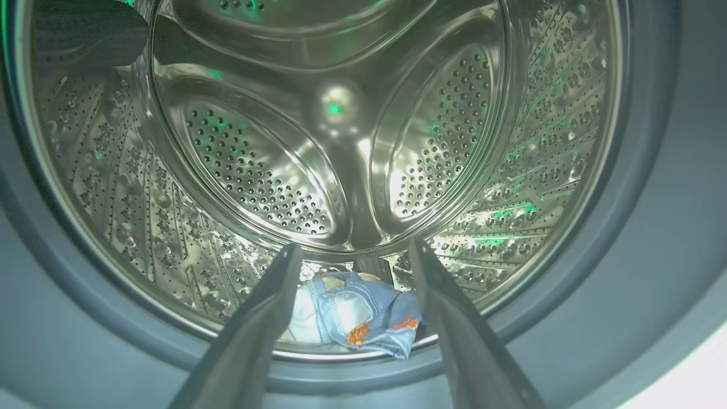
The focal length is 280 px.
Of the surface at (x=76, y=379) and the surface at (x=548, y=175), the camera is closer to the surface at (x=76, y=379).
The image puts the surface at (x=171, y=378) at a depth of 0.164 m.
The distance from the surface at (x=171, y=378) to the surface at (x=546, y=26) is 0.474 m.
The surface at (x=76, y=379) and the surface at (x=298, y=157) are 0.344 m apart.
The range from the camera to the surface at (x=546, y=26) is 0.303 m.
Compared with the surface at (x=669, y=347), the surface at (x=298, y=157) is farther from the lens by 0.307 m.
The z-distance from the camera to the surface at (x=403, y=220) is 0.480 m.
